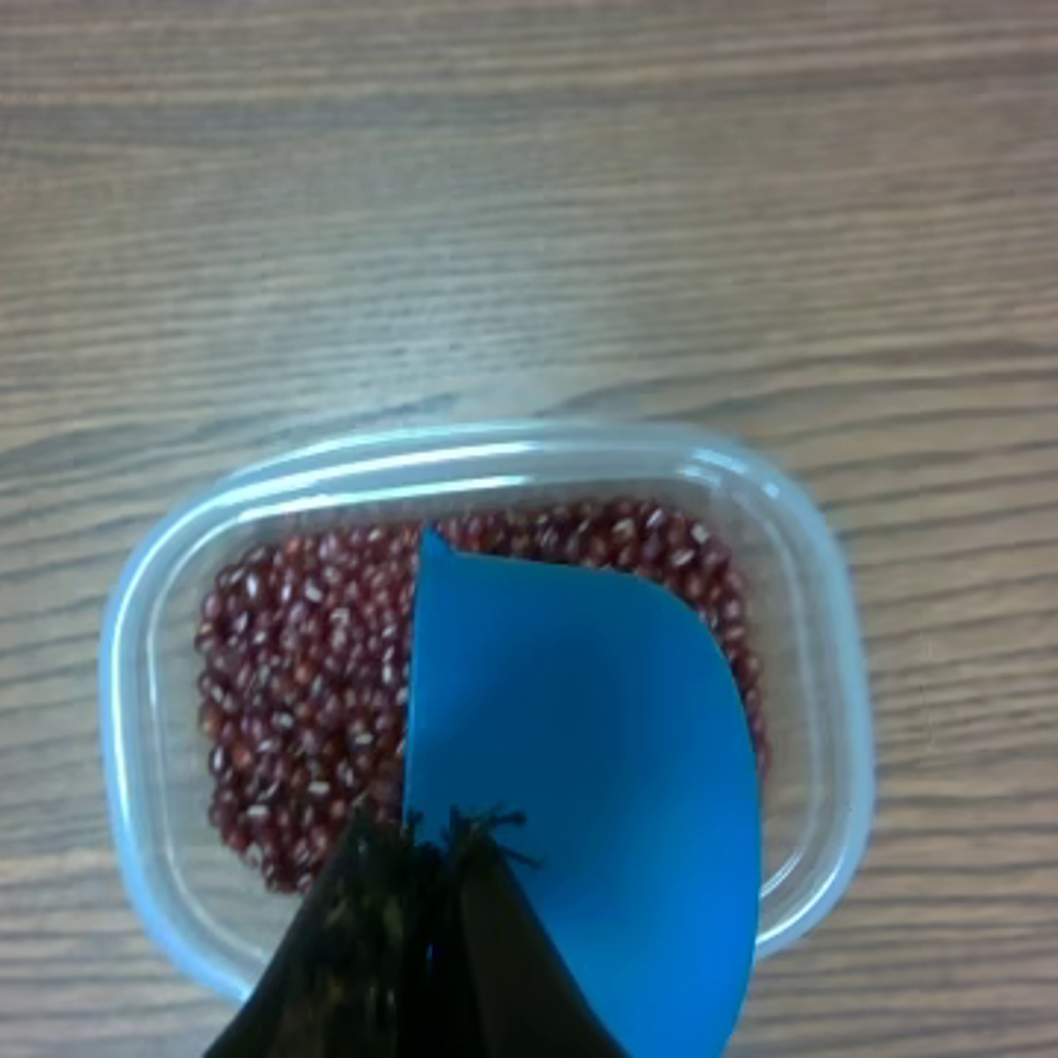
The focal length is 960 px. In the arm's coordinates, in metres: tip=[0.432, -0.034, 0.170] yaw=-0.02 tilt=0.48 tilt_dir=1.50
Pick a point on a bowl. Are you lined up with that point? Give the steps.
Bowl: at (439, 471)
Where the gripper would land: (425, 677)
Error right in the picture ≈ 0.001 m
Error up in the picture ≈ 0.051 m
Picture right, in the arm's axes = (cos(yaw), sin(yaw)) = (cos(-0.02), sin(-0.02)) = (1.000, -0.020)
Picture up, in the arm's axes = (-sin(yaw), cos(yaw)) = (0.020, 1.000)
Move = error right × picture right + error up × picture up = 0.001 × (1.000, -0.020) + 0.051 × (0.020, 1.000) = (0.002, 0.051) m
Target = tip + move = (0.432, -0.034) + (0.002, 0.051) = (0.434, 0.017) m
Length of the move = √(0.002² + 0.051²) = 0.051 m
Lined up (within 0.02 m)? 0.051 ≥ 0.02, so no
